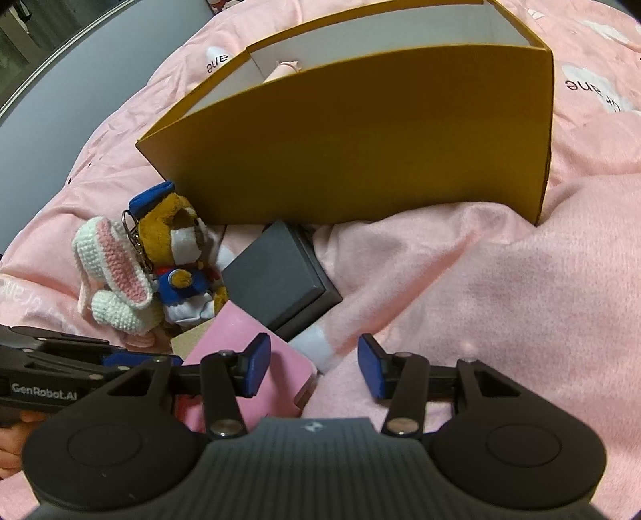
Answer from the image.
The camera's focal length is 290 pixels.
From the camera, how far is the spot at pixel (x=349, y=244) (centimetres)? 19.0
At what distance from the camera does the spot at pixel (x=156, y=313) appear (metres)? 0.223
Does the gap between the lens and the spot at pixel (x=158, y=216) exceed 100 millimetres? yes
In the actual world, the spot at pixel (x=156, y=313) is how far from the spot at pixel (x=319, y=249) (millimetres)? 144
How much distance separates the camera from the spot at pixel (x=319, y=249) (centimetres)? 21.8
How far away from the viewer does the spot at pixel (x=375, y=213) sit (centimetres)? 19.3
